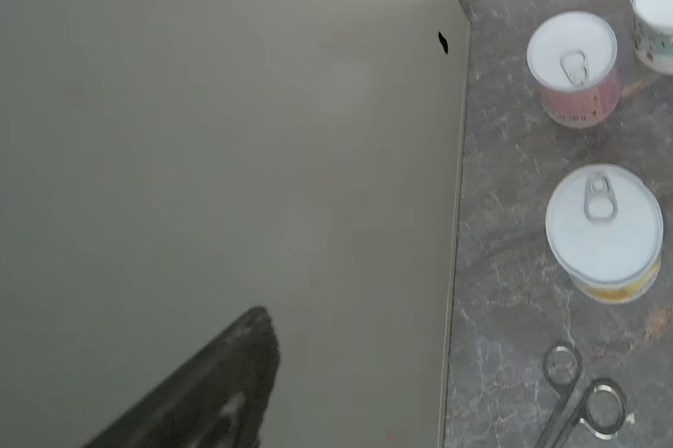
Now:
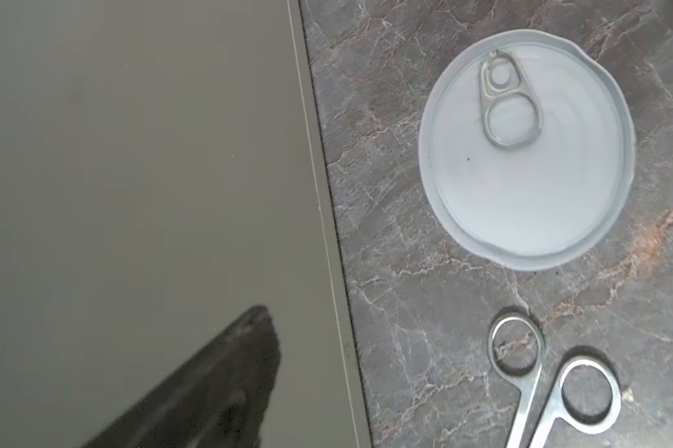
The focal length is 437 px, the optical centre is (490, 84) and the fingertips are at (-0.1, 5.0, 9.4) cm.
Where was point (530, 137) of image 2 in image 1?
[609, 218]
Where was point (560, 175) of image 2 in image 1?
[622, 243]
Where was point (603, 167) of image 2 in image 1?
[646, 244]
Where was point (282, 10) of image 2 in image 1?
[458, 121]
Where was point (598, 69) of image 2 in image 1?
[650, 196]
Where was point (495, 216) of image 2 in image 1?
[582, 255]
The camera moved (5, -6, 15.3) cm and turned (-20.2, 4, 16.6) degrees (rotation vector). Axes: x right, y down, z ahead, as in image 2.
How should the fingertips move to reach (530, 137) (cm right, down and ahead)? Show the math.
In image 1: (609, 218)
Lens distortion: small, but non-square pixels can throw off triangulation
Depth ~ 14.8 cm
Right of the camera = (x - centre x) * depth / focal length = (530 - 490) * 14.8 / 437 = 1.4 cm
Down from the camera = (y - centre y) * depth / focal length = (137 - 84) * 14.8 / 437 = 1.8 cm
Offset = (right, down, depth) - fingertips = (1.4, 1.8, 14.8) - (-0.1, 5.0, 9.4) = (1.5, -3.2, 5.4) cm
Between the fingers? no
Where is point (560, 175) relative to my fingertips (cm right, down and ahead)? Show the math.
In image 1: (622, 243)
Lens distortion: small, but non-square pixels can throw off triangulation
Depth ~ 14.4 cm
Right of the camera ~ 2.3 cm
Down from the camera ~ 2.8 cm
Offset = (right, down, depth) - fingertips = (2.3, 2.8, 14.4) - (-0.1, 5.0, 9.4) = (2.4, -2.2, 5.0) cm
Between the fingers? no
